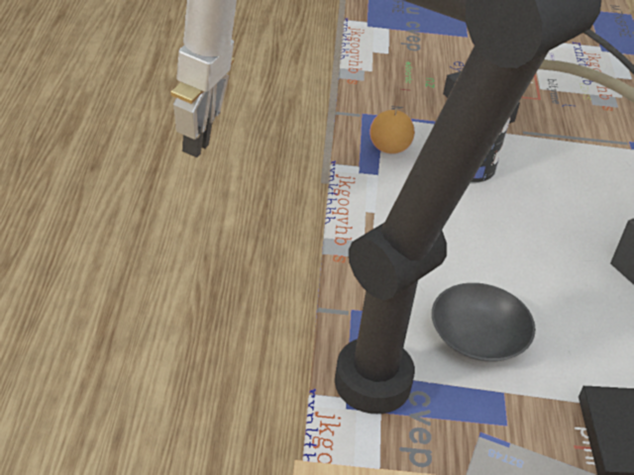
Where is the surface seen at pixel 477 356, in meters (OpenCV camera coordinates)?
(0.169, 0.126, 0.965)

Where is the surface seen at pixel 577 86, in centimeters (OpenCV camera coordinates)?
(40.3, -23.4, 142.0)

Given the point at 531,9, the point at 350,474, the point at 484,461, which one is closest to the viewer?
the point at 350,474

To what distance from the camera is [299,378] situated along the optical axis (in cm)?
191.8

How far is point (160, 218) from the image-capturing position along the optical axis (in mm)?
2248

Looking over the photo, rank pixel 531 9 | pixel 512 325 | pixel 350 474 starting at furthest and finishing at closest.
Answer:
pixel 512 325 → pixel 531 9 → pixel 350 474

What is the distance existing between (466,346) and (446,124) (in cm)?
38.8

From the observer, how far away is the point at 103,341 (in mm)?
1949

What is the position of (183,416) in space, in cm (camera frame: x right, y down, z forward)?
(-26.5, 35.6, 182.6)

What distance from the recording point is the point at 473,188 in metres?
1.214

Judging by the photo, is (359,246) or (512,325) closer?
(359,246)

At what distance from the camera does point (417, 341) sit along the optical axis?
100.8 cm

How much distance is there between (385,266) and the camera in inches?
31.29

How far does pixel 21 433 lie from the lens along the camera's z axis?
5.794 ft

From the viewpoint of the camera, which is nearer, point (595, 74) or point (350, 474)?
point (350, 474)

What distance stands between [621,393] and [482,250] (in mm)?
254

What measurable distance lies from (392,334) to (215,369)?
43.31 inches

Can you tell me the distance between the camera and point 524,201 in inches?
47.35

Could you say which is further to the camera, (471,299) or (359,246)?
(471,299)

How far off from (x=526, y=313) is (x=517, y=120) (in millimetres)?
414

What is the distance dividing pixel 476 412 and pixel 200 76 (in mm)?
444

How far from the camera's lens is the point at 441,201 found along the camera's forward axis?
0.733 m

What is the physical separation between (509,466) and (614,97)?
0.786 meters
